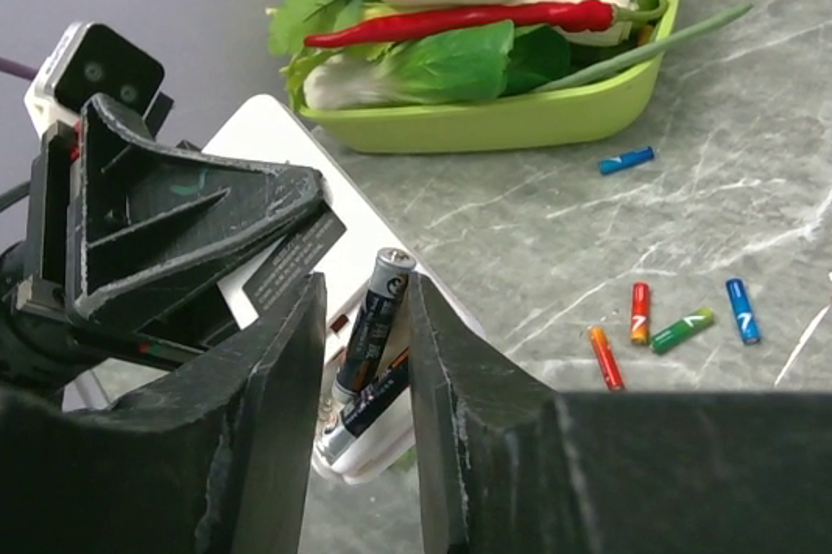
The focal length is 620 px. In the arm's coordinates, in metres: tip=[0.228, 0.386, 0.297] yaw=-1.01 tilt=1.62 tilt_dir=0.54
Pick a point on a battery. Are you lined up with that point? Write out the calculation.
Battery: pixel (391, 274)
Where the gripper would land, going straight down: (367, 291)
Gap right in the image: about 0.008 m
Gap up in the image: about 0.002 m
Image right, in the arm's axes = (cos(yaw), sin(yaw)) = (cos(-1.01), sin(-1.01)) = (0.532, -0.847)
Image up, in the arm's axes = (-sin(yaw), cos(yaw)) = (0.847, 0.532)
Move = gap right * image right + gap up * image up = 0.008 * (0.532, -0.847) + 0.002 * (0.847, 0.532) = (0.006, -0.006) m
New position = tip + move = (0.228, 0.386) + (0.006, -0.006) = (0.234, 0.380) m
Length of the move = sqrt(0.006^2 + (-0.006)^2) = 0.008 m
Lined up (within 0.02 m)? 0.008 < 0.02, so yes
